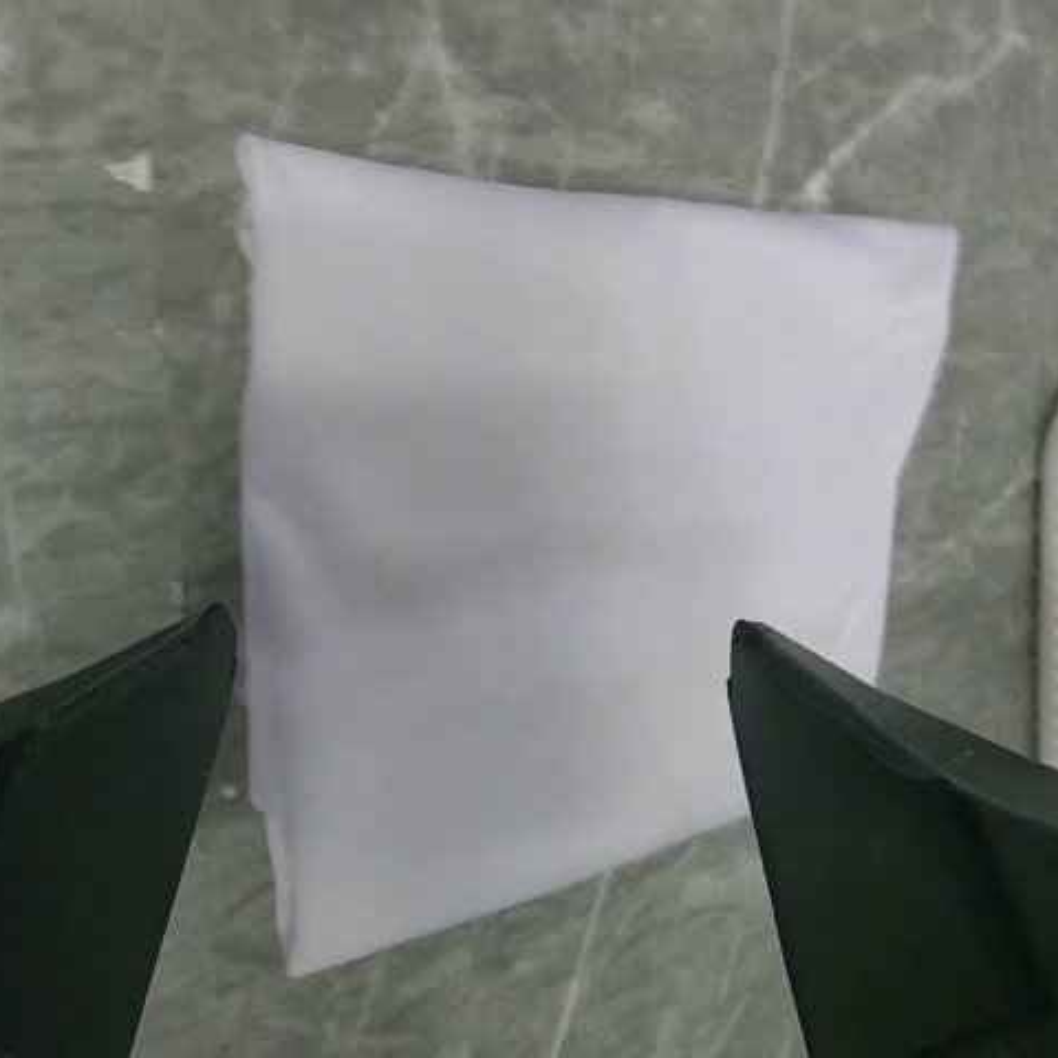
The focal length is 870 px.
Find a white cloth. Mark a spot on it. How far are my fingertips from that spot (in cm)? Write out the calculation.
Where the fingertips would meet: at (478, 637), depth ≈ 14.9 cm
White cloth: at (563, 435), depth ≈ 24.3 cm
Forward = object depth - fingertip depth = 24.3 - 14.9 = 9.4 cm
Right of the fingertips ≈ 2.0 cm
Down from the fingertips ≈ -4.6 cm
Total distance = sqrt(forward^2 + right^2 + down^2) = sqrt(9.4^2 + 2.0^2 + (-4.6)^2) = 10.7 cm
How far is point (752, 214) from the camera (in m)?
0.266
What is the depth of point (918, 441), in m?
0.361
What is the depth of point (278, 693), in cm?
23.1
